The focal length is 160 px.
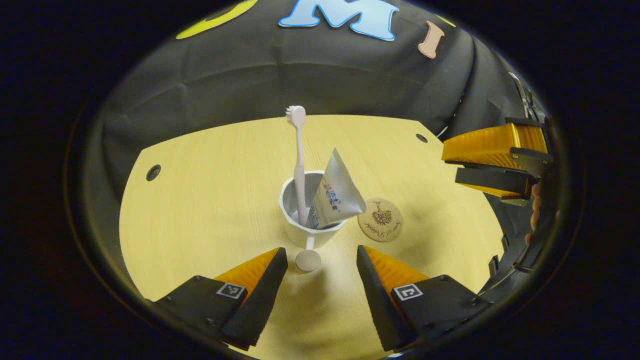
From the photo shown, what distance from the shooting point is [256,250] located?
0.18 metres

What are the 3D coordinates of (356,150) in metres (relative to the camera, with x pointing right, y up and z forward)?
(0.082, 0.081, 0.350)

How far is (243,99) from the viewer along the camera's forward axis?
0.41 metres

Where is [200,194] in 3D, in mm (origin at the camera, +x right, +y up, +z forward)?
(-205, -25, 215)

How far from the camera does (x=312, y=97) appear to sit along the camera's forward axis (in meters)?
0.48

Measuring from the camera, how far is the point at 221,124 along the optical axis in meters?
0.45

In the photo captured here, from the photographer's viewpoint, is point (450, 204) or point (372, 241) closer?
point (372, 241)

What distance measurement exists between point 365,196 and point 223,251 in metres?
0.25

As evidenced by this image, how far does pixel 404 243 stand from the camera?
21.8 cm

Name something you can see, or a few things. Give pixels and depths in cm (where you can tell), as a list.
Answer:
- white cup [304,231]: 13.4 cm
- toothbrush [299,150]
- toothpaste [333,196]
- round coaster [381,226]: 23.2 cm
- wooden desk [210,210]: 20.3 cm

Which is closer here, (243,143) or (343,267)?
(343,267)

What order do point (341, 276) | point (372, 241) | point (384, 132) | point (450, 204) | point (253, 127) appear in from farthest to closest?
point (384, 132) → point (253, 127) → point (450, 204) → point (372, 241) → point (341, 276)

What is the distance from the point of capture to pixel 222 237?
0.18 meters

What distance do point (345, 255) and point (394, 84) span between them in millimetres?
692

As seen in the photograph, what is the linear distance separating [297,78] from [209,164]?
39.6cm

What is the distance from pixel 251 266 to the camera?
0.10 m

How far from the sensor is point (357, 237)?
21.9 cm

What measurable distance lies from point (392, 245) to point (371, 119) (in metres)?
0.43
